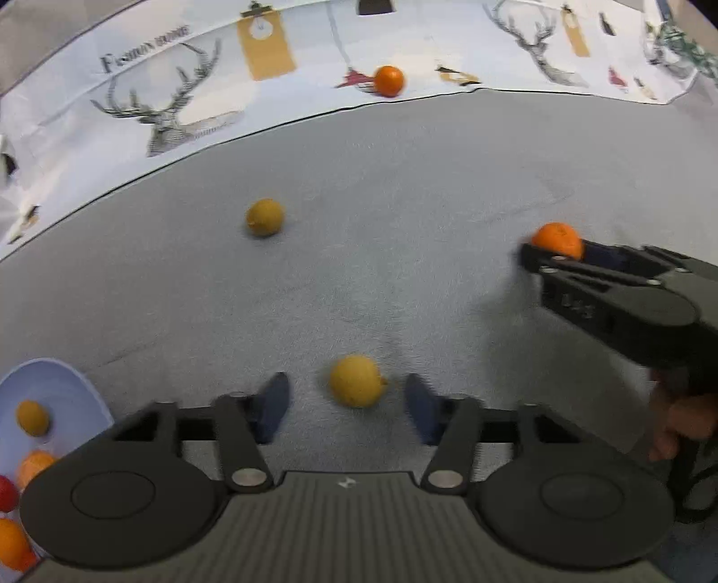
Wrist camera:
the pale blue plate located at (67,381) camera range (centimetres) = 14.1
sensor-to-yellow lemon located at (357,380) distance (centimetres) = 14.6
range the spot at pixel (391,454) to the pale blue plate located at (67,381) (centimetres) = 18.9
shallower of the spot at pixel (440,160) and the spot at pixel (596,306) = spot at pixel (596,306)
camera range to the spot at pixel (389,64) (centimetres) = 37.4
